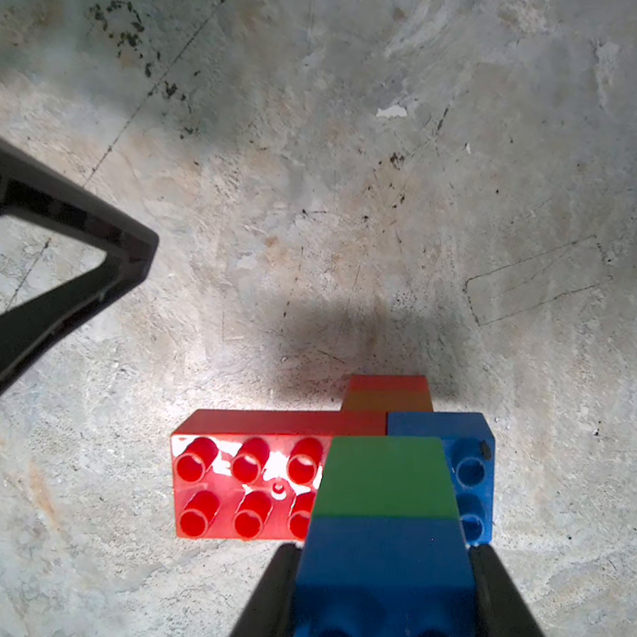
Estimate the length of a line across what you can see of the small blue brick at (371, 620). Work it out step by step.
Physical size ≈ 2.8 cm
Edge pixels: (293, 620), (474, 620)
Size in pixels = 474 - 293 = 181 px
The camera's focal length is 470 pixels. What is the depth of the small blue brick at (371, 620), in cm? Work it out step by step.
Depth = focal length × physical size / size in pixels = 470 × 2.8 / 181 = 7.3 cm
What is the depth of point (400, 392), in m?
0.174
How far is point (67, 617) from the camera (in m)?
0.211
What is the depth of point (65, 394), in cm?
19.6
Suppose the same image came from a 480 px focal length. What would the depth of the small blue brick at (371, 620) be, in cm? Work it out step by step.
Depth = focal length × physical size / size in pixels = 480 × 2.8 / 181 = 7.4 cm
